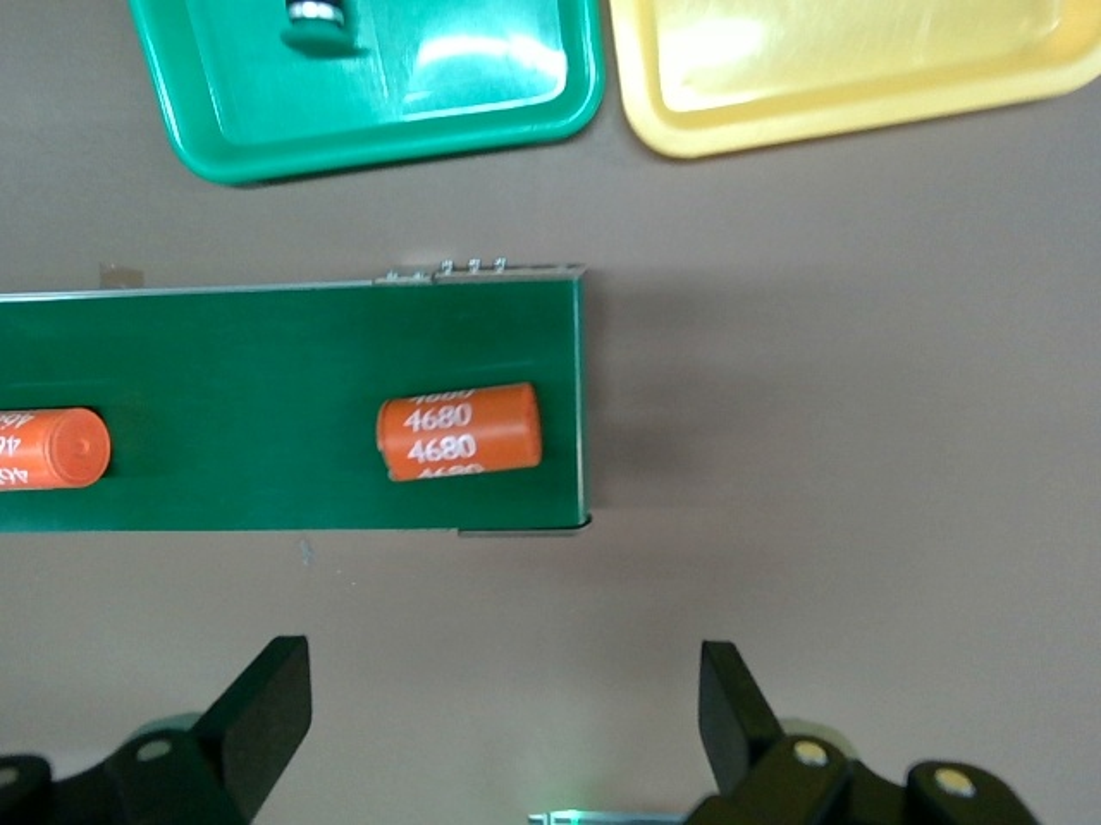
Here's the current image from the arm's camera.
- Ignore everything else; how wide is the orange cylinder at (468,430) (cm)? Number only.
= 4
